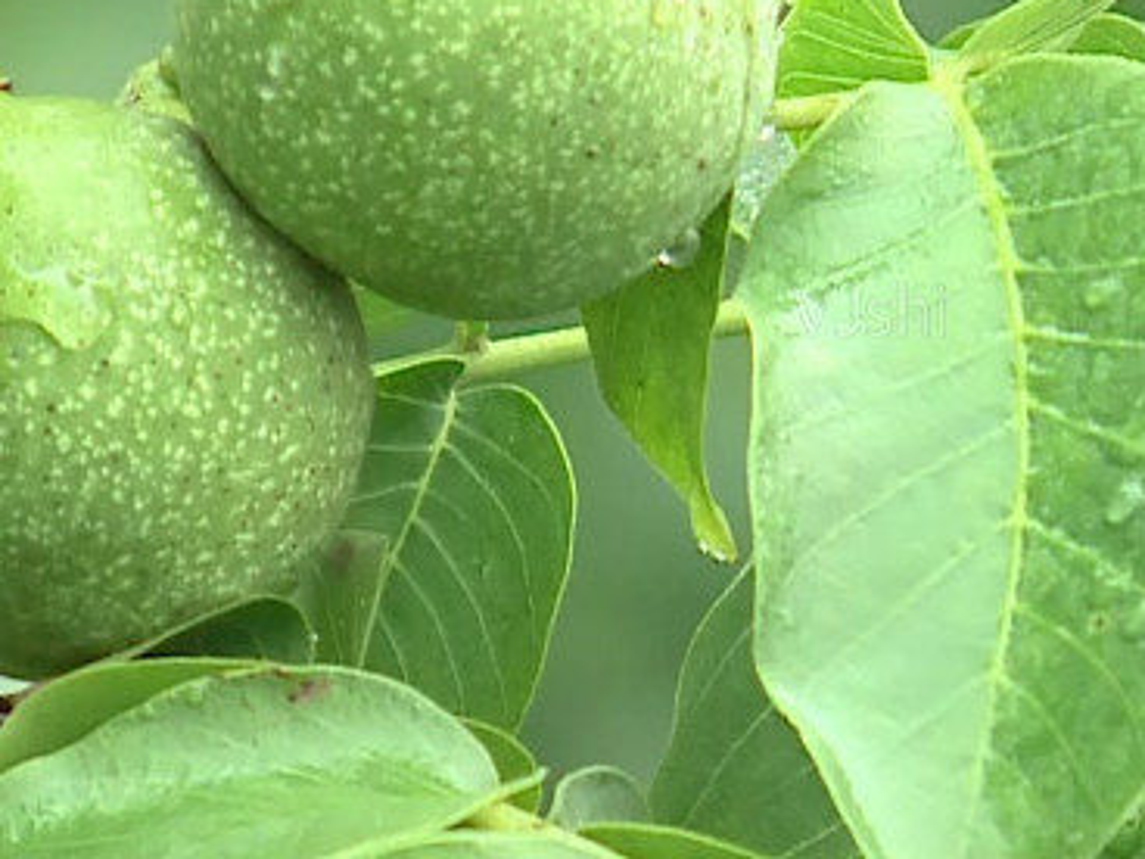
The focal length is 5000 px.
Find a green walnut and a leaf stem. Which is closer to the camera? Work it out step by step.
Green walnut: pixel (474, 26), depth ≈ 38.8 cm
Leaf stem: pixel (564, 347), depth ≈ 44.9 cm
Depths: 38.8 < 44.9
Closer: green walnut
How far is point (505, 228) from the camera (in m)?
0.397
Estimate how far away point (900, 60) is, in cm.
40.9
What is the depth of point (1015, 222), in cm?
38.8
